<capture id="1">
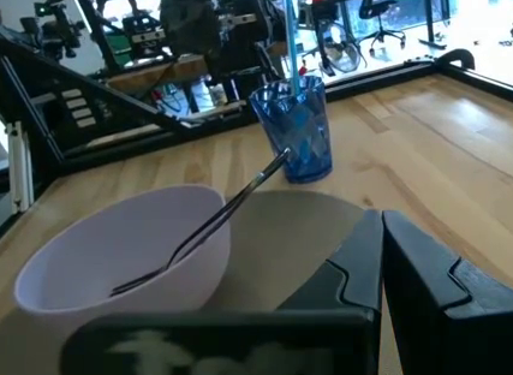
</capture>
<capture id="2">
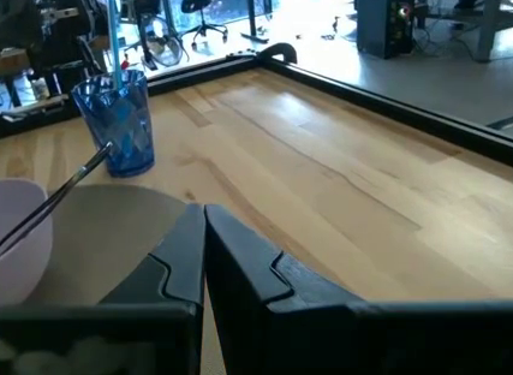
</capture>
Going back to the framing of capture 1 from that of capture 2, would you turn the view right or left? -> left
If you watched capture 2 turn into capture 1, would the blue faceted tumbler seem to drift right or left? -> right
